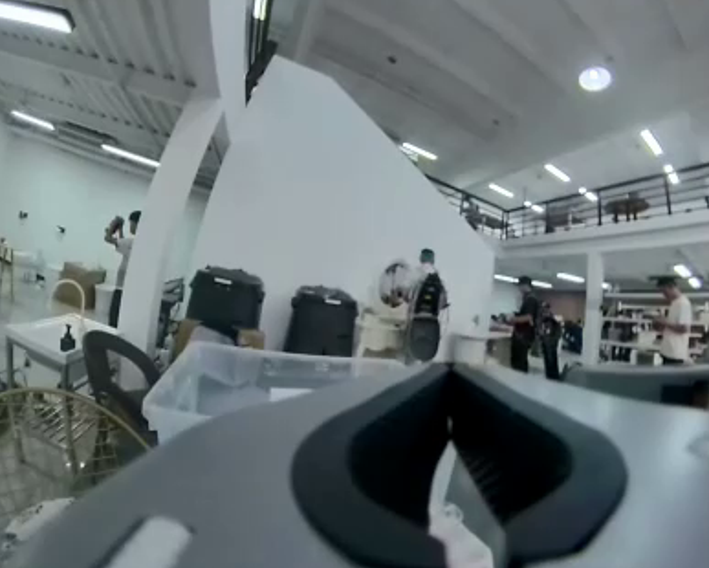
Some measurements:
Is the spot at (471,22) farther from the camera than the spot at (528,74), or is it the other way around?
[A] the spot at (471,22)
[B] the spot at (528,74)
B
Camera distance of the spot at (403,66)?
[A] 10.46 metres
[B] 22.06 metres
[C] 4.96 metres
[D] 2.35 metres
C
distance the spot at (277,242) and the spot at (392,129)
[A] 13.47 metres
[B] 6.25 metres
B
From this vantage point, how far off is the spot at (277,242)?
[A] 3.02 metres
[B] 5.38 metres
A
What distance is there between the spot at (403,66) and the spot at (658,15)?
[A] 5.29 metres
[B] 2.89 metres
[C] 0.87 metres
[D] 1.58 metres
A
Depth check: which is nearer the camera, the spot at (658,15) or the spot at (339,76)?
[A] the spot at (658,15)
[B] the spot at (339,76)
A
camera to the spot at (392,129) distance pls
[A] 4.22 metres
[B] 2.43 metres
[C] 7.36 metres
C
